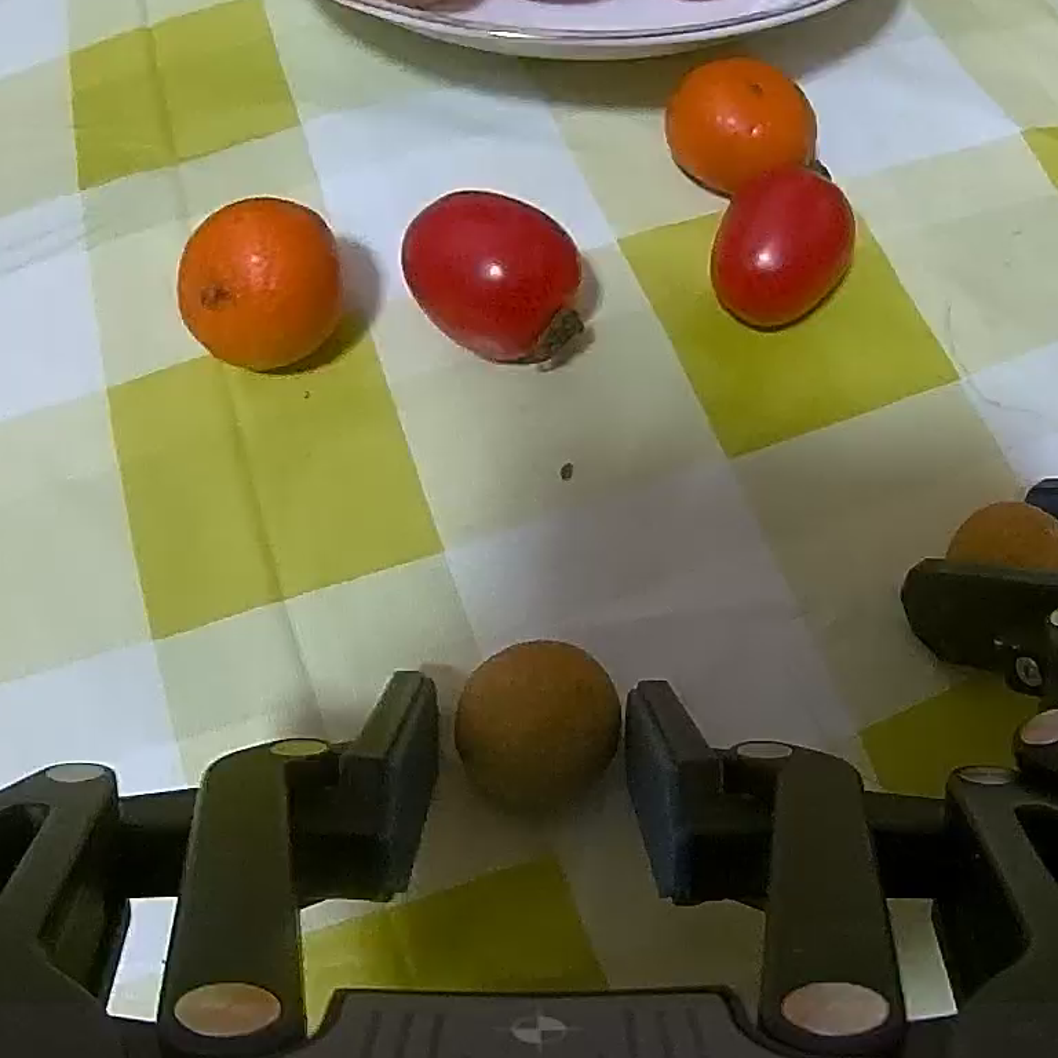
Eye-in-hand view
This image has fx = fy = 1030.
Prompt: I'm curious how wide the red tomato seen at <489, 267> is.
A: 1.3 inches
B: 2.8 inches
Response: A

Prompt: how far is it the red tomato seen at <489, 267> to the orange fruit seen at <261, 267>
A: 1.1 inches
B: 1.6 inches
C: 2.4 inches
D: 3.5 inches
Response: B

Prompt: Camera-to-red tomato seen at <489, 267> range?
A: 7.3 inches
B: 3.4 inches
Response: A

